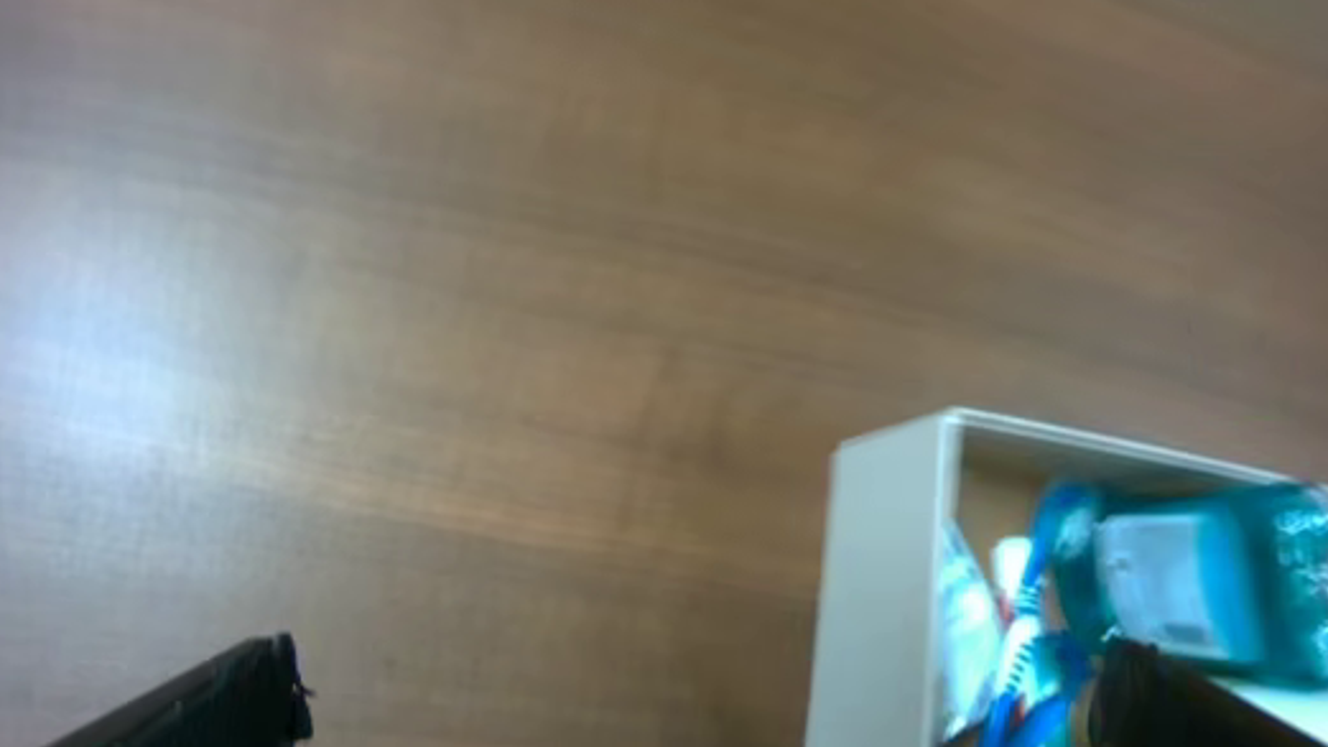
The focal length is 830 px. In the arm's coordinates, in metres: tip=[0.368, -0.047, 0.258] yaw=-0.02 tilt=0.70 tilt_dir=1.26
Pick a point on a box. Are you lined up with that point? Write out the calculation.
Box: at (921, 470)
Where the gripper would land if it went straight down: (546, 592)
Gap right in the image ≈ 0.129 m
Gap up in the image ≈ 0.048 m
Image right, in the arm's axes = (cos(yaw), sin(yaw)) = (cos(-0.02), sin(-0.02)) = (1.000, -0.020)
Image up, in the arm's axes = (-sin(yaw), cos(yaw)) = (0.020, 1.000)
Move = gap right * image right + gap up * image up = 0.129 * (1.000, -0.020) + 0.048 * (0.020, 1.000) = (0.130, 0.045) m
New position = tip + move = (0.368, -0.047) + (0.130, 0.045) = (0.498, -0.002) m
Distance to move = sqrt(0.130^2 + 0.045^2) = 0.138 m
Lined up (within 0.02 m)? 0.138 >= 0.02, so no
